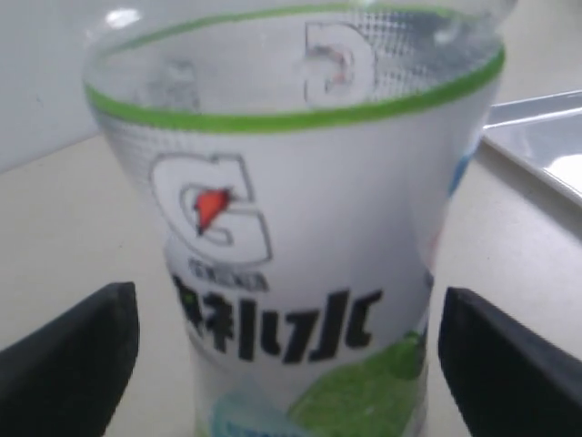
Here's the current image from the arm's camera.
* **the spot at pixel column 96, row 337 camera distance:** 8.9 centimetres
* **the spot at pixel column 471, row 286 camera depth:** 21.6 centimetres
* **the spot at pixel column 510, row 244 distance to camera:** 24.0 centimetres
* **estimated depth of the spot at pixel column 438, row 376:** 17.7 centimetres
